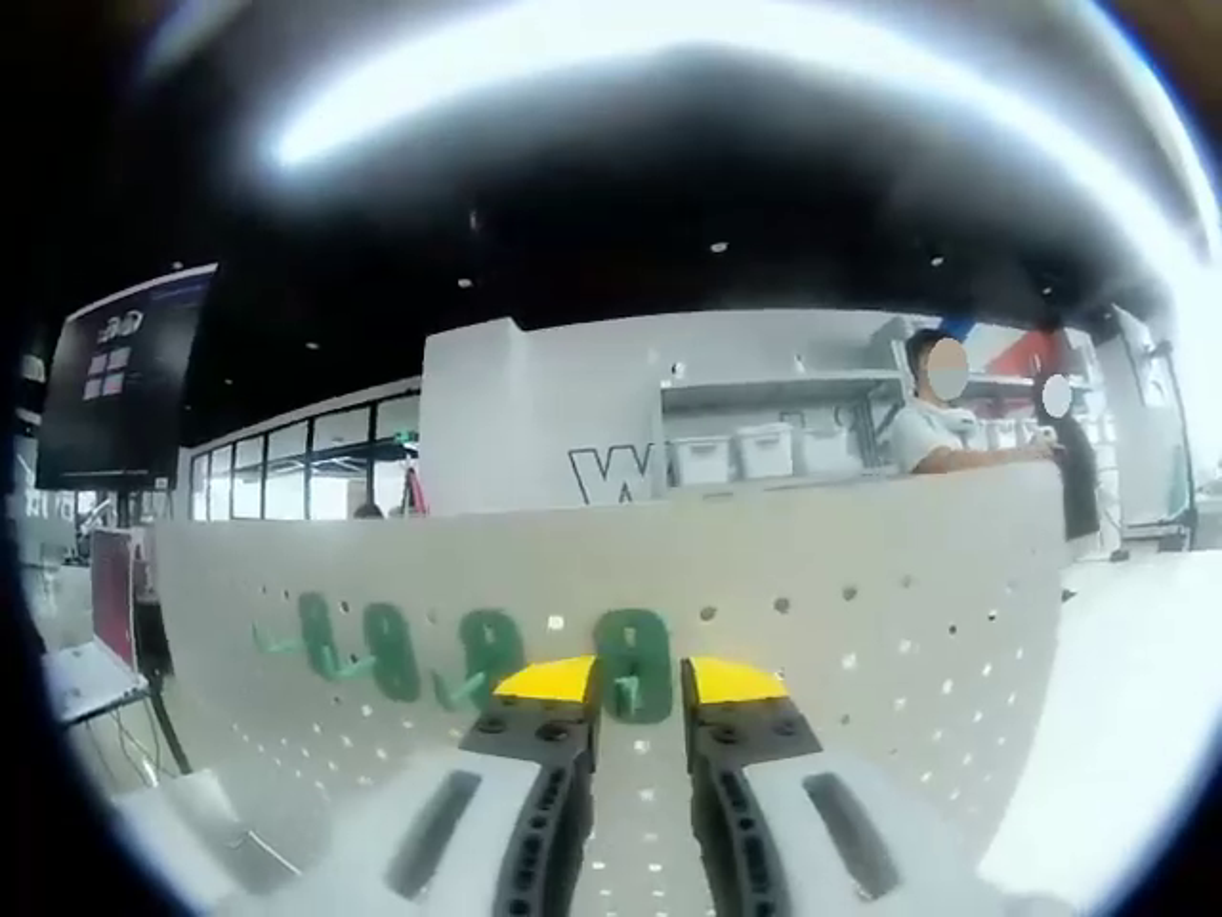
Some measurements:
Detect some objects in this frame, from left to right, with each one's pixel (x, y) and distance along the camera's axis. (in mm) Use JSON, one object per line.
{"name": "green hook", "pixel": [333, 671], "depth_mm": 135}
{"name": "green hook", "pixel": [627, 686], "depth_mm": 163}
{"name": "white storage bin", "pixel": [697, 461], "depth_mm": 2023}
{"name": "white storage bin", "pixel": [766, 451], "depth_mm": 1954}
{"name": "white storage bin", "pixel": [821, 451], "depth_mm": 1944}
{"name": "metal shelf", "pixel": [823, 384], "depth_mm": 2189}

